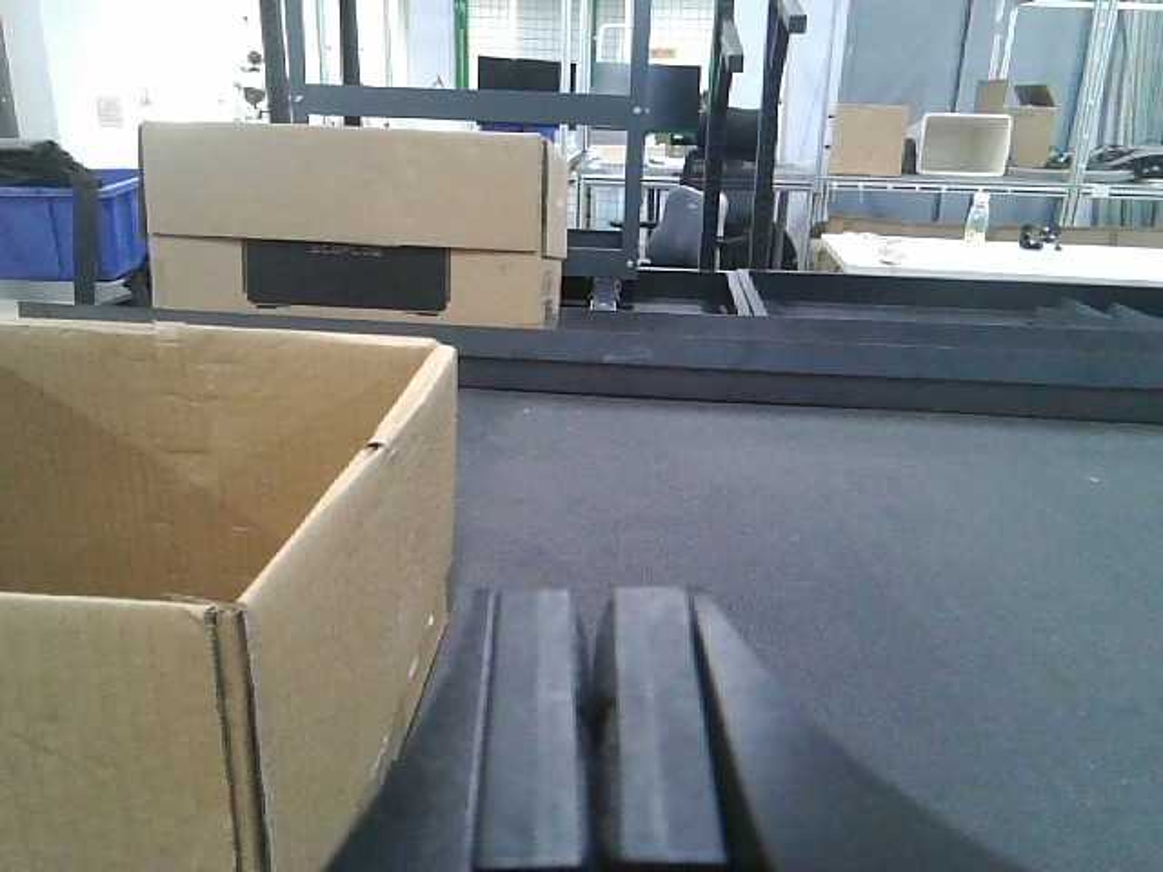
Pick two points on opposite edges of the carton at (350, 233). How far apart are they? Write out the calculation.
Actual span ≈ 22.0 cm
Opposite edges: (347, 316), (356, 128)
Span in the image = √((356 - 347)² + (316 - 128)²) = 188 px
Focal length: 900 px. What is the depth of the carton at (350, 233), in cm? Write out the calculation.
Depth = focal length × actual span / span in the image = 900 × 22.0 / 188 = 105.3 cm
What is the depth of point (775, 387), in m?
1.041
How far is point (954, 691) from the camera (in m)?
0.553
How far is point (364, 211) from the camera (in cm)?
102.0
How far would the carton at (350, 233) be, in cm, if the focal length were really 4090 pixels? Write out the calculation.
Depth = focal length × actual span / span in the image = 4090 × 22.0 / 188 = 478.6 cm
